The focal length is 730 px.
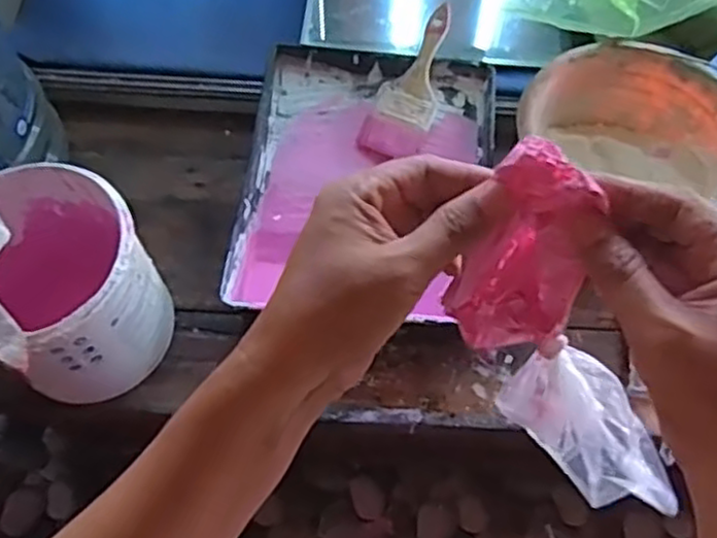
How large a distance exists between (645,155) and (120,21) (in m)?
0.722

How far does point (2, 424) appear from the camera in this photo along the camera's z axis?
153.9cm

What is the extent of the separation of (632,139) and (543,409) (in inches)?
23.06

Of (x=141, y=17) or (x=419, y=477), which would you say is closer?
(x=141, y=17)

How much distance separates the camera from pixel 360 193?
1.089ft

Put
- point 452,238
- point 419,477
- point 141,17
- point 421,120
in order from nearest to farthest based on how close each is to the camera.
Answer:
point 452,238 → point 421,120 → point 141,17 → point 419,477

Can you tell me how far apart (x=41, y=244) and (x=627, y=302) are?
2.131ft

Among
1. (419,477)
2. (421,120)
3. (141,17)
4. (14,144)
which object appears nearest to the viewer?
(14,144)

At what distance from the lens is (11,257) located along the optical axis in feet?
2.505

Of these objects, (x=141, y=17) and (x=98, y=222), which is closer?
(x=98, y=222)

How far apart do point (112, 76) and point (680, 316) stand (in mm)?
833

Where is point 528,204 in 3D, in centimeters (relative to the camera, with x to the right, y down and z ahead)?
(7.8, -2.9, 33.5)

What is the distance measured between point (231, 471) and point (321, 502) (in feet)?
3.896

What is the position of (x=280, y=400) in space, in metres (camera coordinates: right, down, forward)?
(-0.034, 0.058, 0.322)

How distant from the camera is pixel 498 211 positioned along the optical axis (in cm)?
33.2

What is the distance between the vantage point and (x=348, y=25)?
3.853ft

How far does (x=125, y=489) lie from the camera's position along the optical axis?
34.3cm

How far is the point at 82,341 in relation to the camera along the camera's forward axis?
0.671 meters

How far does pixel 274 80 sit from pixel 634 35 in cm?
41.8

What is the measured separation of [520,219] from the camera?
339 mm

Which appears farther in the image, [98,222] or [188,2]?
[188,2]

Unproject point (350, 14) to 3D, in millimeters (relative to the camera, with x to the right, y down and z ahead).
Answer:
(-12, -406, 1172)

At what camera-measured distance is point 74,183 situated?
0.742 meters
